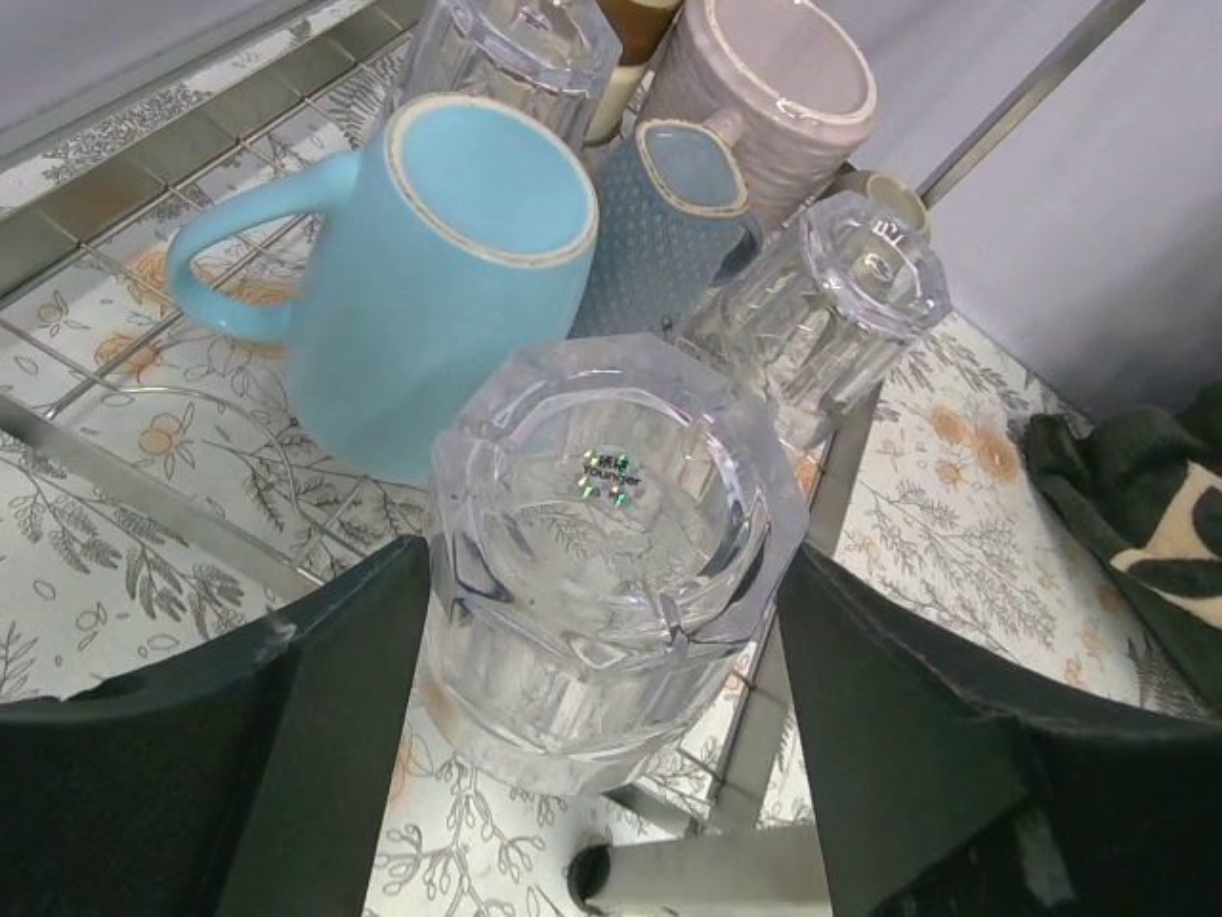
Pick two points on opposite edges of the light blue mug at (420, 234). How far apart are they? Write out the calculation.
True size ≈ 10.8 cm
Edges: (285, 373), (531, 120)
Size in pixels = √((531 − 285)² + (373 − 120)²) = 353 px
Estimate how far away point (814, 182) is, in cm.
34.8
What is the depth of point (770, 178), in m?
0.333
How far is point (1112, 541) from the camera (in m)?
0.447
